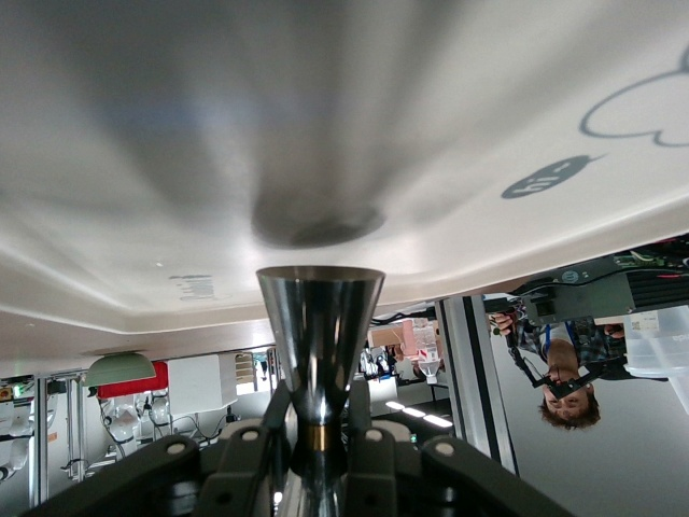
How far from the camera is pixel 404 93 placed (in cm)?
6.1

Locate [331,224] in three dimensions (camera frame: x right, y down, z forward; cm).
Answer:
(-0.5, -1.2, 12.5)

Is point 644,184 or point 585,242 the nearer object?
point 644,184

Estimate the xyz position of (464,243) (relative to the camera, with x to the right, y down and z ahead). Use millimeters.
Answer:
(52, -9, 186)

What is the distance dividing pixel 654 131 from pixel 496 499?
87 millimetres

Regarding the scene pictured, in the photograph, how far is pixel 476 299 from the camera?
43.9 cm

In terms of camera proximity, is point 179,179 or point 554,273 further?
point 554,273

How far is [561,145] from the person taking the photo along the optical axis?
0.089 meters

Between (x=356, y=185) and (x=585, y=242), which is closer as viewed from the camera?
(x=356, y=185)

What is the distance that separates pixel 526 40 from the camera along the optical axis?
0.173 ft

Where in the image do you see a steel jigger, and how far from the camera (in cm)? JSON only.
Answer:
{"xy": [320, 307], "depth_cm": 11.8}

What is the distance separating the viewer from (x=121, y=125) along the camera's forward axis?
0.192ft

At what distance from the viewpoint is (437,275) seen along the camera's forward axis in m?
0.279

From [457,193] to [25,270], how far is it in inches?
4.65

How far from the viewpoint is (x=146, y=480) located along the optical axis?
9.8 centimetres

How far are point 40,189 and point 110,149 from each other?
0.020 meters

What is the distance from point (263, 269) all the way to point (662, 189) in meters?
0.135

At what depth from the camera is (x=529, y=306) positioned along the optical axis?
1.536 ft
